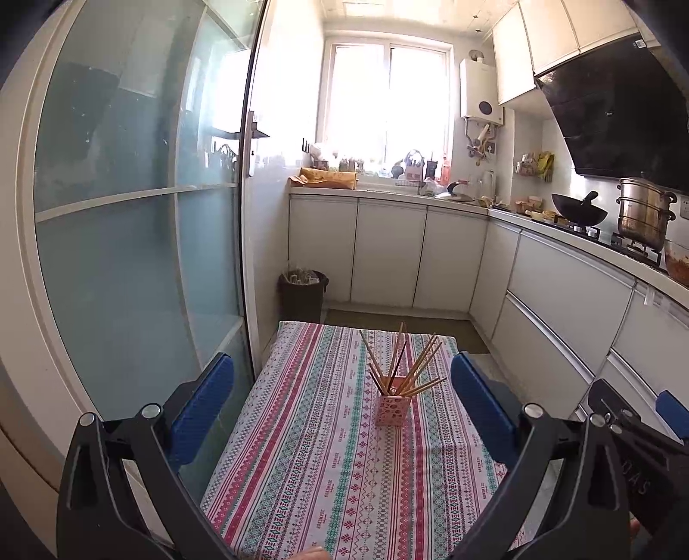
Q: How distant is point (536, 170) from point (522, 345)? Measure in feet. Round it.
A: Looks like 4 feet.
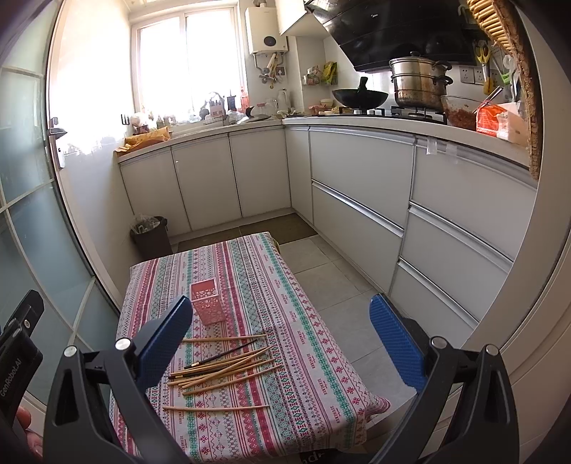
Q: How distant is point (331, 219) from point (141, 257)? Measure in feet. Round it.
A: Looks like 4 feet.
